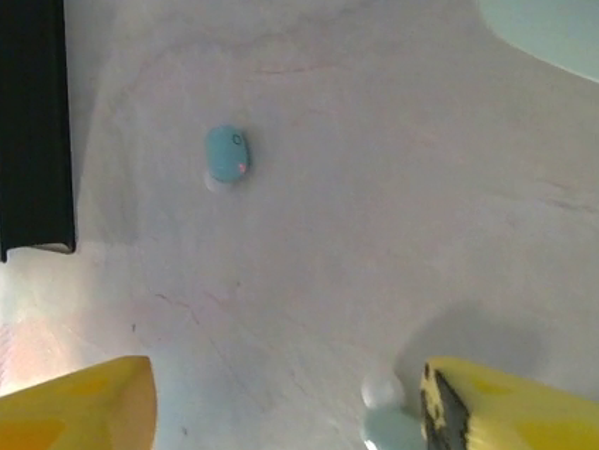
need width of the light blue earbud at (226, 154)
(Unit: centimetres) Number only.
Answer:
1.6
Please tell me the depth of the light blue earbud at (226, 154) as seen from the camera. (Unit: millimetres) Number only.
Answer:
212
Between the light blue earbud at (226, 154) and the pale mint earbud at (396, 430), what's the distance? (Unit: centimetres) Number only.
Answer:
11.1
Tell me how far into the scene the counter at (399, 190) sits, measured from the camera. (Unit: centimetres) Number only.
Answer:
16.7
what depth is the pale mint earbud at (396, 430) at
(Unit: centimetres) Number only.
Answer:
15.8
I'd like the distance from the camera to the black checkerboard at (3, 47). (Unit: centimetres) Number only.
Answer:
32.1
